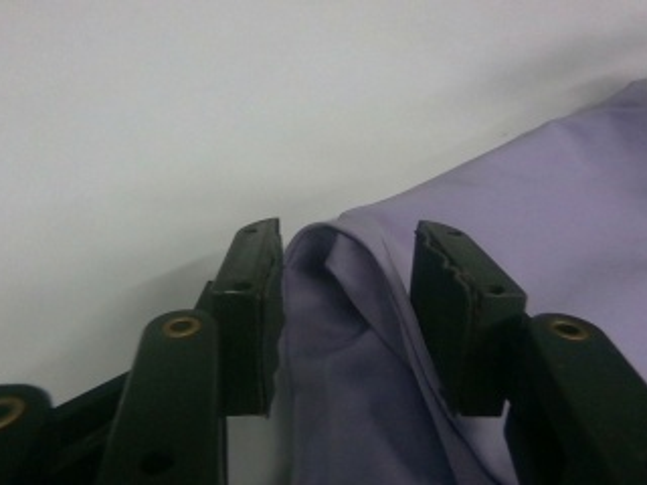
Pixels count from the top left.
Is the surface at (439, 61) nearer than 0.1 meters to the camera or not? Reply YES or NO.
NO

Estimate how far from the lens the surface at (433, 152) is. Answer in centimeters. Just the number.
17.9

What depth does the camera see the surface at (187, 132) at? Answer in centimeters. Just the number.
15.6

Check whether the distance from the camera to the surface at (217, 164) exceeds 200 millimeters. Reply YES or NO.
NO

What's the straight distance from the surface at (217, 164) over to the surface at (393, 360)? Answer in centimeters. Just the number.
9.1

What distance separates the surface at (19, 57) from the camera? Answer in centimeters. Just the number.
15.7

